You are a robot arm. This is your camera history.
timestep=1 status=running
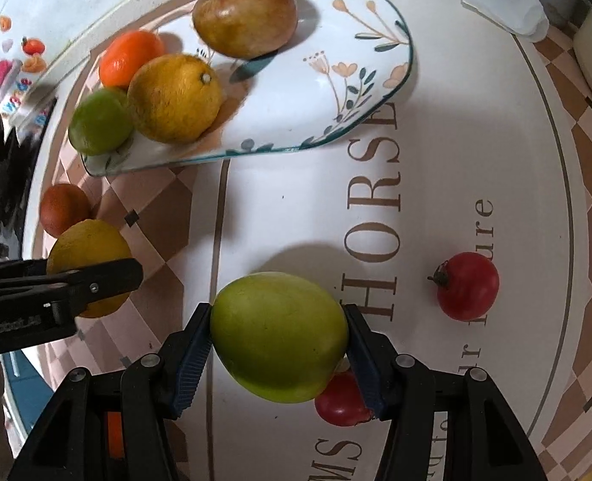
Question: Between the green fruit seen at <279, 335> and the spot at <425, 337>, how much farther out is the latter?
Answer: about 1.4 inches

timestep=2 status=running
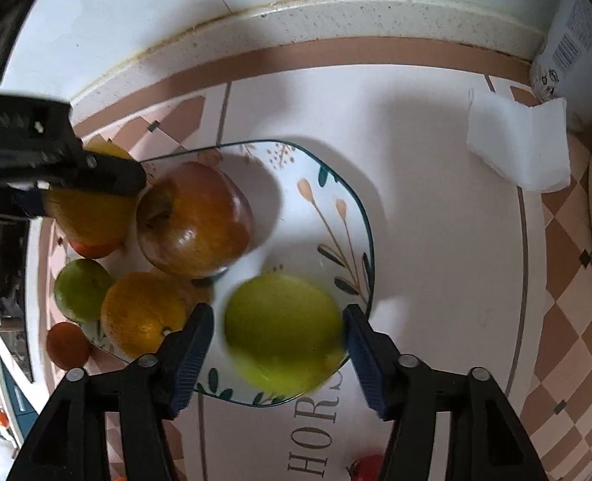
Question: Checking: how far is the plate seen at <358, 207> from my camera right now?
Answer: about 5.1 inches

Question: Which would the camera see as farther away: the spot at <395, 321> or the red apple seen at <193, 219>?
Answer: the spot at <395, 321>

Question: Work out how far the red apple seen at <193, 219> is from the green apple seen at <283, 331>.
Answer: about 2.5 inches

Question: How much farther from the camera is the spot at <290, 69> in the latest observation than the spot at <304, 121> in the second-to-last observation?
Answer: 2.2 inches

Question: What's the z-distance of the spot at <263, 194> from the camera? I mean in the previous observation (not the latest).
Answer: about 5.8 inches

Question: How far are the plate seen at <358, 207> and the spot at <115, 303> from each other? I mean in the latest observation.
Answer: about 5.8 inches

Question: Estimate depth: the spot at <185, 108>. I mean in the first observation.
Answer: about 4.6 inches

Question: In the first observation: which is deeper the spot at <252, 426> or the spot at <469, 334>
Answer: the spot at <252, 426>

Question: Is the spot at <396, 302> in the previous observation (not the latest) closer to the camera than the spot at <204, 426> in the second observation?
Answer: yes

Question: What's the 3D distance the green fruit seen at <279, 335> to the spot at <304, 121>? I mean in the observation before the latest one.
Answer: about 4.3 inches

